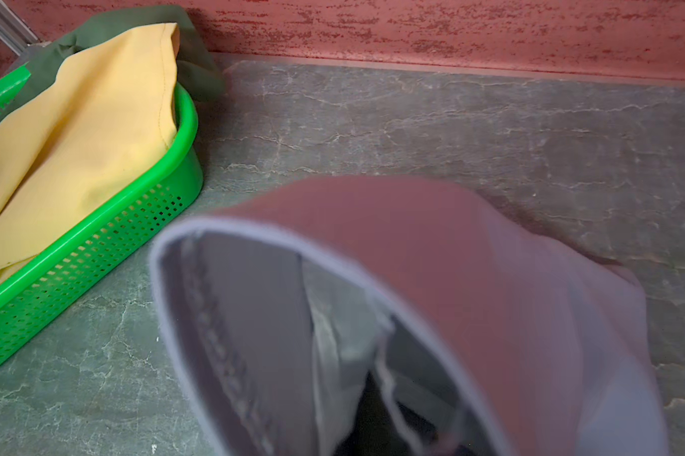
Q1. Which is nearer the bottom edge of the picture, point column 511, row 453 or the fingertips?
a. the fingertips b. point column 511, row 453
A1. b

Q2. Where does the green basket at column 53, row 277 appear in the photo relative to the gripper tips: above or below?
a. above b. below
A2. a

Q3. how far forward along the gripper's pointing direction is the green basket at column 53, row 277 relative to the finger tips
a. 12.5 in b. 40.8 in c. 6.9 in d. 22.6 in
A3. c

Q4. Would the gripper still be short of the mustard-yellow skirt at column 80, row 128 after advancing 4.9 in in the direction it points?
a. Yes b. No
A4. a

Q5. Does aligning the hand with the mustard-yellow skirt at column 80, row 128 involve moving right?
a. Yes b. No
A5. b

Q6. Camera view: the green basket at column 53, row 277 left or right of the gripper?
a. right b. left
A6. b

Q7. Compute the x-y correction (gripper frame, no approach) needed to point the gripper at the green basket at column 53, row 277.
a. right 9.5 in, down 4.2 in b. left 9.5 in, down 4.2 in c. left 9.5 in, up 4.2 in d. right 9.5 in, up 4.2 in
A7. b

